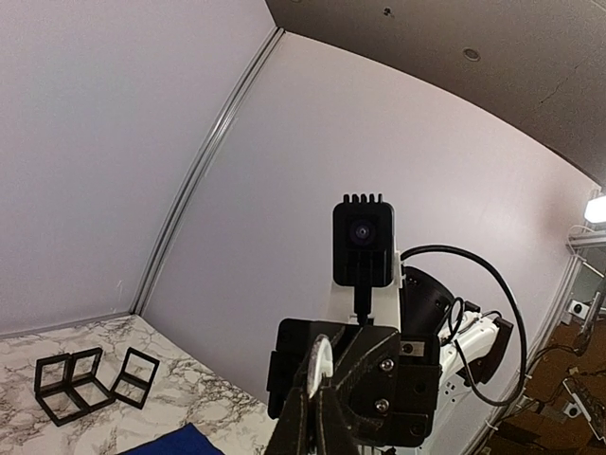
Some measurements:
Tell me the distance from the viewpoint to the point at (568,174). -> about 666 millimeters
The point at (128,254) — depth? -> about 733 millimeters
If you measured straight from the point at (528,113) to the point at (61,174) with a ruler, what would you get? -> about 2691 millimeters
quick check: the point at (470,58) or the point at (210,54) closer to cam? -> the point at (210,54)
